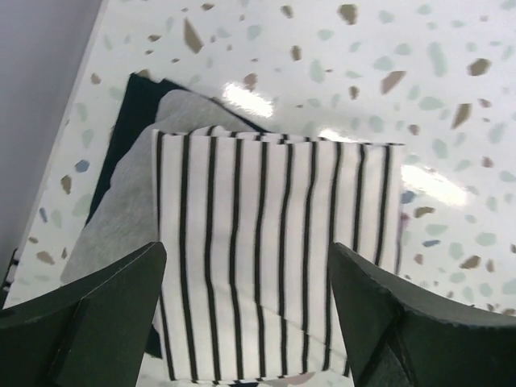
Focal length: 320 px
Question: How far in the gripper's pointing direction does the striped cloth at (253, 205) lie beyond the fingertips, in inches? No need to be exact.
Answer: 3

